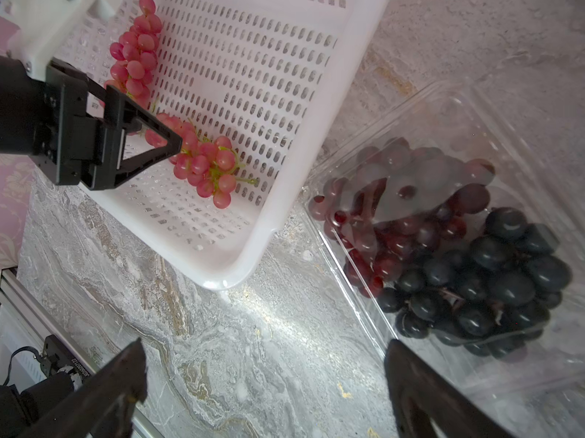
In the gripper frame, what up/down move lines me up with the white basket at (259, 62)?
Up: 10.6 cm.
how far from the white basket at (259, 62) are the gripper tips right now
Roughly 26.3 cm.
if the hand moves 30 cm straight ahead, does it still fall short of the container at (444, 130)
No.
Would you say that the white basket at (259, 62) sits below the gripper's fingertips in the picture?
No.
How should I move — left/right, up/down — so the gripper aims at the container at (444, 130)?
Right: 15.0 cm, then up: 5.6 cm.
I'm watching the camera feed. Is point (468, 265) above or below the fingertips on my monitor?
Above.
